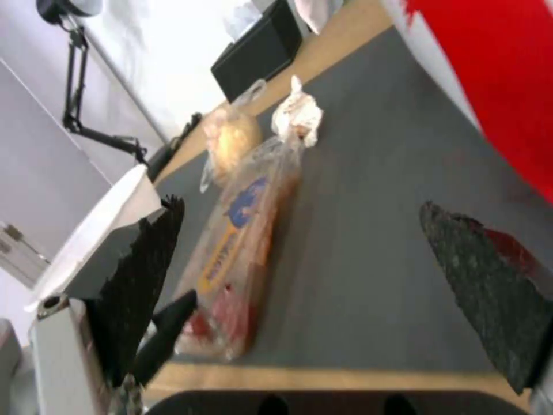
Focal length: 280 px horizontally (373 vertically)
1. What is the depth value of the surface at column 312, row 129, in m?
Roughly 0.361 m.
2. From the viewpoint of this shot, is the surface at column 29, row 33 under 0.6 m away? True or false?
False
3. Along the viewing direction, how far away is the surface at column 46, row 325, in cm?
6.3 cm, roughly.
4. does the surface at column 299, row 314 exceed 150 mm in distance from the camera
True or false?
True
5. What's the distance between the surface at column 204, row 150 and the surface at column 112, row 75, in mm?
They're about 561 mm apart.
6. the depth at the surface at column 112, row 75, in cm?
99.1 cm.
